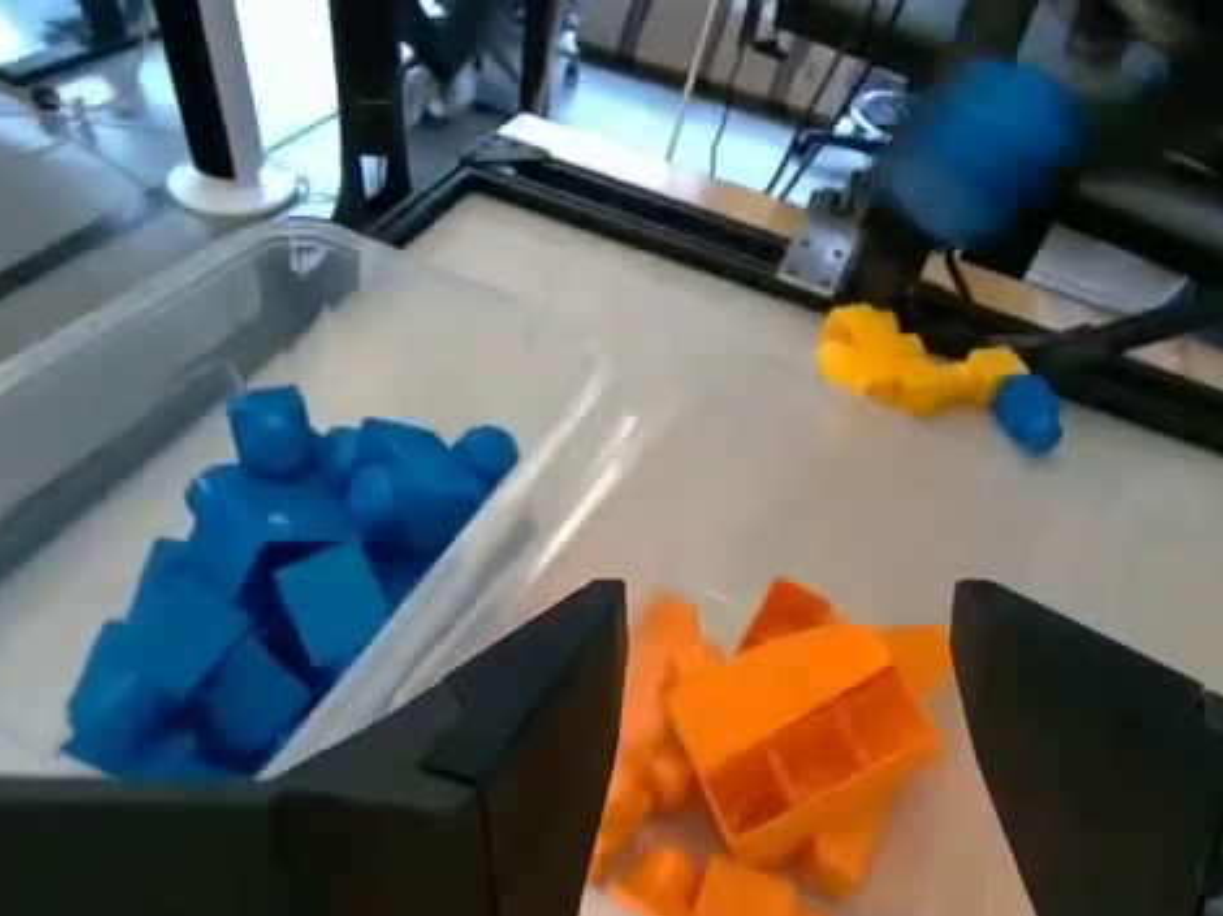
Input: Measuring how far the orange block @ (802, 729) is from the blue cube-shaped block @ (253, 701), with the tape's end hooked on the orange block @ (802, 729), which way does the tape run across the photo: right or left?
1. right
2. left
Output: 2
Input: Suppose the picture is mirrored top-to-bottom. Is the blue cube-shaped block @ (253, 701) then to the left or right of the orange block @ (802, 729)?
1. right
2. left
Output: 2
